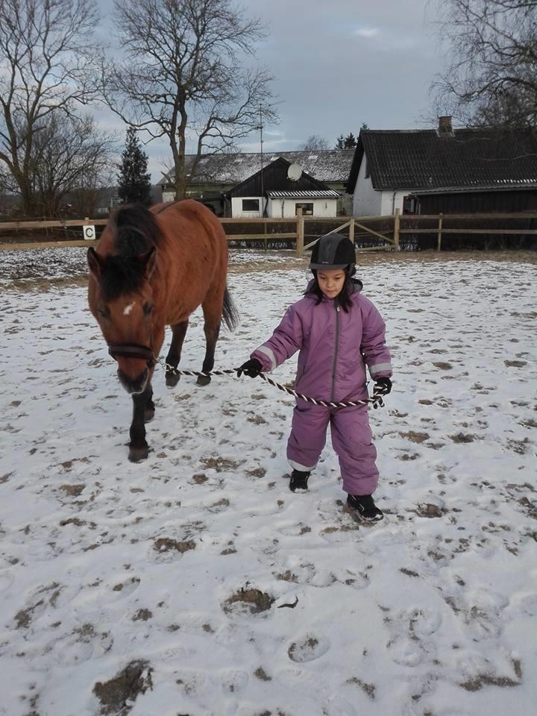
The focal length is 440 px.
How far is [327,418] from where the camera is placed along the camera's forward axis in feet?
8.30

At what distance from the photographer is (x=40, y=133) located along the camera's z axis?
2244 cm

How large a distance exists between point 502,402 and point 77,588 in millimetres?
3478

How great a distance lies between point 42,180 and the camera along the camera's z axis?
22.7 metres

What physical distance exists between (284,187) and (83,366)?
33919 millimetres

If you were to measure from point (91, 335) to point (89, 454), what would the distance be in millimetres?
3385

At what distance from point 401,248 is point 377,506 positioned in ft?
50.1

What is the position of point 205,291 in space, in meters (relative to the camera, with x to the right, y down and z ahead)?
(-0.62, -0.66, 4.33)

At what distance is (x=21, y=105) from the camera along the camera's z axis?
2092 centimetres

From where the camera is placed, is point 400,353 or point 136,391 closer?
point 136,391

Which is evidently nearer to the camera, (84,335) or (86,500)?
(86,500)

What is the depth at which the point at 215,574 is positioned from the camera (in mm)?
2098

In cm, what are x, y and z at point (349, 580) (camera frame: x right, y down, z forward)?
(38, 104, 205)

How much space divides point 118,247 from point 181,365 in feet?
8.70

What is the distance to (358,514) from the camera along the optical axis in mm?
2500

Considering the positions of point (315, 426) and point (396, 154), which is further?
point (396, 154)

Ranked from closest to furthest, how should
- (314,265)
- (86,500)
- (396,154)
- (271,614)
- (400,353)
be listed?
1. (271,614)
2. (314,265)
3. (86,500)
4. (400,353)
5. (396,154)

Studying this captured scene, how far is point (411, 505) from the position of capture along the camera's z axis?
2574mm

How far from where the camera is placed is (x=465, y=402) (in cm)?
385

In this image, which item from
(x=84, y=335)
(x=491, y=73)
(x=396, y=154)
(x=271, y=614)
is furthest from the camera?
(x=396, y=154)

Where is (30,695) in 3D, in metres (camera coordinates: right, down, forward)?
(-0.85, 1.21, 1.58)

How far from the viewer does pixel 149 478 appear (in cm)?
291

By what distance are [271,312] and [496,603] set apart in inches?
232
